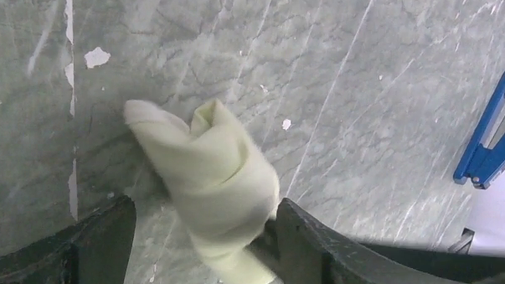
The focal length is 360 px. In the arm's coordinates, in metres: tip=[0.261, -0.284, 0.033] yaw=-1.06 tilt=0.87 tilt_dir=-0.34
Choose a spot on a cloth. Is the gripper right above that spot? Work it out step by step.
Cloth: at (217, 173)
Going straight down, the gripper lands at: (202, 202)
Gap right in the picture ≈ -0.001 m
Gap up in the picture ≈ 0.017 m
Picture right, in the arm's axes = (cos(yaw), sin(yaw)) = (cos(-1.06), sin(-1.06)) = (0.489, -0.872)
Picture up, in the arm's axes = (-sin(yaw), cos(yaw)) = (0.872, 0.489)
Move = gap right × picture right + gap up × picture up = -0.001 × (0.489, -0.872) + 0.017 × (0.872, 0.489) = (0.014, 0.009) m
Target = tip + move = (0.261, -0.284) + (0.014, 0.009) = (0.275, -0.275) m
Length of the move = √(0.014² + 0.009²) = 0.017 m
Lined up (within 0.02 m)? 0.017 < 0.02, so yes
